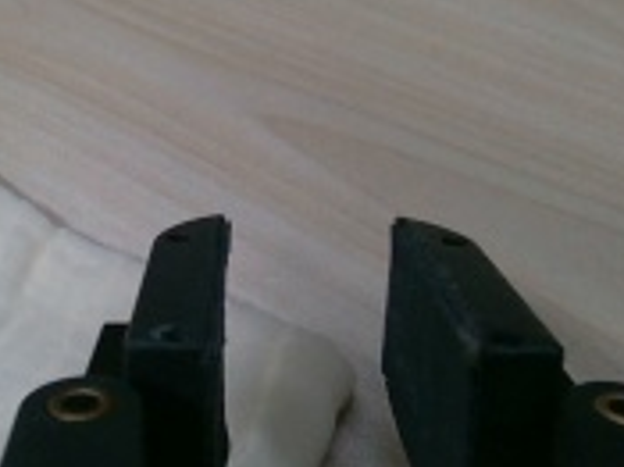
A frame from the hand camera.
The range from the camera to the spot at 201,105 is 6in.
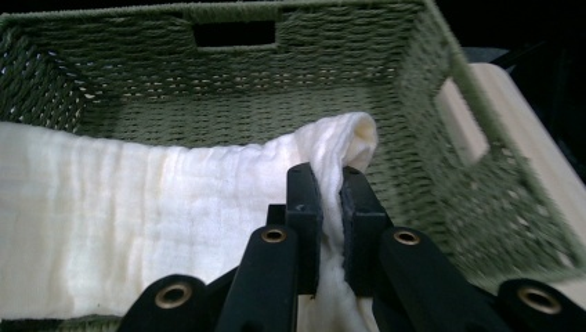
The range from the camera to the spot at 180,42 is 12in.
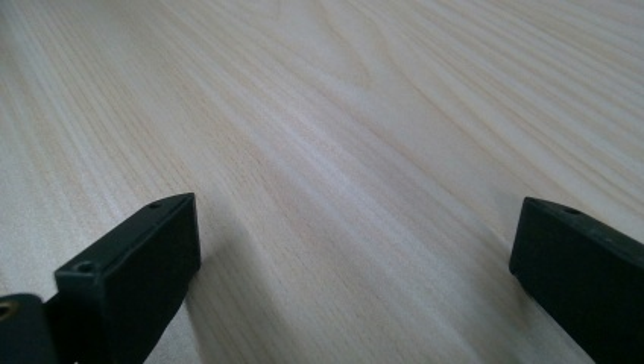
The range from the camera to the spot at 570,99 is 5in.
